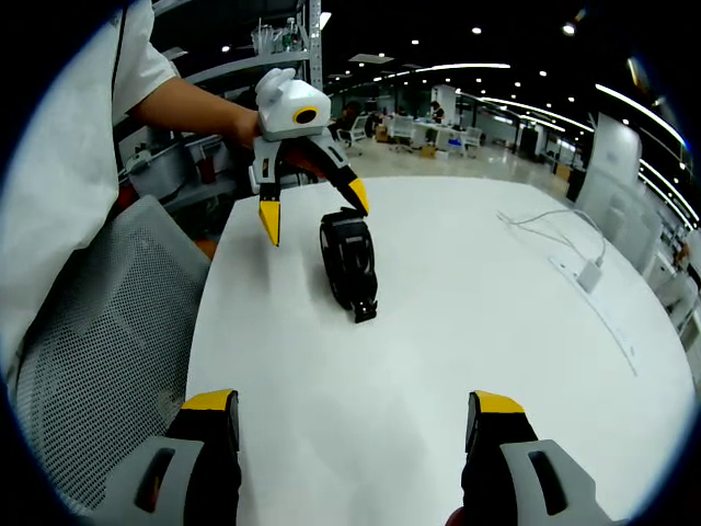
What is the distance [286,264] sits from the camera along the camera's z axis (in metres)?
0.315

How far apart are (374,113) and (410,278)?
5.412 m

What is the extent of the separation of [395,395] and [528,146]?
19.787ft

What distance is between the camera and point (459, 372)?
18.3 centimetres

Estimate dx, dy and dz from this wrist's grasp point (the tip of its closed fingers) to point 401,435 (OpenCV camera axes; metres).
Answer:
(0.033, 0.059, 0.020)

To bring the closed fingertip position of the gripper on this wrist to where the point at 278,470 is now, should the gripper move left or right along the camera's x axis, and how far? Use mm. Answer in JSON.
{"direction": "left", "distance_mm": 60}

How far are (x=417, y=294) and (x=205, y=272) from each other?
0.326m

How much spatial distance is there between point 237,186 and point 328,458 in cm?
112.8

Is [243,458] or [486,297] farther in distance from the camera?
[486,297]

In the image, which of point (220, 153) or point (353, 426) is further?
point (220, 153)

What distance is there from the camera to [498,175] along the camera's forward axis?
2.808m

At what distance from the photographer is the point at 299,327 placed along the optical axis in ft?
0.741

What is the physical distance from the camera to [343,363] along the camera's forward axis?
19.5cm

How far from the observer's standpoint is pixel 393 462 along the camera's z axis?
0.425 feet

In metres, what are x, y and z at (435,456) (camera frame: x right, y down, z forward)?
(0.062, 0.135, 0.130)

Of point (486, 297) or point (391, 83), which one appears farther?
point (391, 83)

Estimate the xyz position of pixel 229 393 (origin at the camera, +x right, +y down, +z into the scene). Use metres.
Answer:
(-0.064, 0.060, 0.097)

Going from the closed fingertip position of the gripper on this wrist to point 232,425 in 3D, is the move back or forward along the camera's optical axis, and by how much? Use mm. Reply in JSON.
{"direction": "back", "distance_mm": 47}

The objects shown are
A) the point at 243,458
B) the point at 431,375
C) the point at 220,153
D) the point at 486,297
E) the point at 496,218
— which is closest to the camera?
the point at 243,458

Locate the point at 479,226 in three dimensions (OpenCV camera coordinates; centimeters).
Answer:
(22.8, -9.4, 37.1)

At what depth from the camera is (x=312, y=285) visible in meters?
0.279

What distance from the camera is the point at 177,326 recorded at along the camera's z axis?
0.231m

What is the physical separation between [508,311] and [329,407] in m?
0.223

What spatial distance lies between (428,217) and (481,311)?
0.708 ft

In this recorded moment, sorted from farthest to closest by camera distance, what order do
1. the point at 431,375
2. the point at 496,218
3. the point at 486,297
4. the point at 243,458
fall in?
the point at 496,218, the point at 486,297, the point at 431,375, the point at 243,458

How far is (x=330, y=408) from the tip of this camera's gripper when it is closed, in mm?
61

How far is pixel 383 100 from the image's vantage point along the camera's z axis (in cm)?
424.3
